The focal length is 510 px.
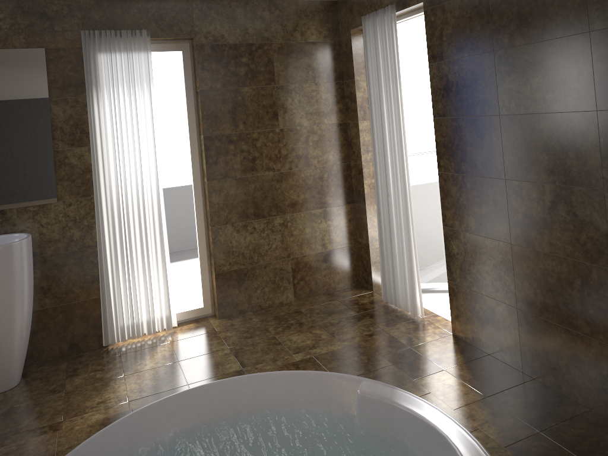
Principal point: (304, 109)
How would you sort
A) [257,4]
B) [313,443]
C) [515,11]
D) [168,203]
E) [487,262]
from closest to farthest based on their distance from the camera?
[313,443] < [515,11] < [487,262] < [257,4] < [168,203]

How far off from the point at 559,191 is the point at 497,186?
0.42 meters

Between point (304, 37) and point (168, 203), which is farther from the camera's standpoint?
point (168, 203)

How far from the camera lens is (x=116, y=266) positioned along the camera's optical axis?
3.65 metres

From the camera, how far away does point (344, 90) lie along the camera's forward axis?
4491 mm

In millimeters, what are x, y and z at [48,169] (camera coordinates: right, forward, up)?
(-1765, 3543, -411)

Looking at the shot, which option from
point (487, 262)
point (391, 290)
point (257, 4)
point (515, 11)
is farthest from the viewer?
point (257, 4)

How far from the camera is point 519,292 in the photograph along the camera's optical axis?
2.81 m

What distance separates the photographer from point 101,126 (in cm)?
369

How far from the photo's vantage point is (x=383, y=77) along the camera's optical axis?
3.84m

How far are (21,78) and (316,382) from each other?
2703 mm

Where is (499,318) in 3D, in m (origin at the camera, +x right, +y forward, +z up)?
(1.13, 2.97, -1.21)

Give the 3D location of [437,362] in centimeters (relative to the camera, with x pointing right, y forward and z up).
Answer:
(79, 303, -149)

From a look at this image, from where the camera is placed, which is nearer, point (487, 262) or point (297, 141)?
point (487, 262)

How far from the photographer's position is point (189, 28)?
3.98m

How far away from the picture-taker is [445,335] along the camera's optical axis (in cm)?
337

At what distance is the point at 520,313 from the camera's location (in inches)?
111

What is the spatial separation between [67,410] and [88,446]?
800 millimetres

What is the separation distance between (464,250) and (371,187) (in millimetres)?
1227

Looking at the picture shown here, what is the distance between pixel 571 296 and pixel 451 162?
101 centimetres

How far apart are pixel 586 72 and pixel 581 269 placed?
94 centimetres

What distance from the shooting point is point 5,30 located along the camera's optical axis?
348 centimetres
